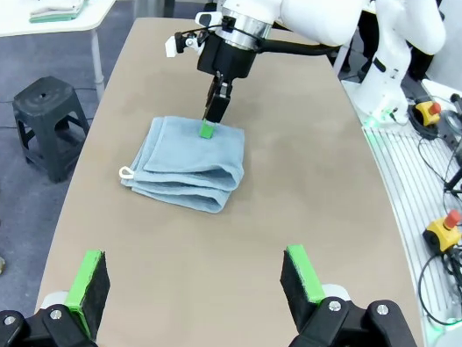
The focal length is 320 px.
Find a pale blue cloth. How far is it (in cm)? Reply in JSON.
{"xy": [182, 169], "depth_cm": 54.4}
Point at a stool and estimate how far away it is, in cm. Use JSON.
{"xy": [42, 107], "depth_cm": 129.4}
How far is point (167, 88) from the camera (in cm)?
70.0
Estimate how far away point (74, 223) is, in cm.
46.9
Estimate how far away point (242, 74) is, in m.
0.507
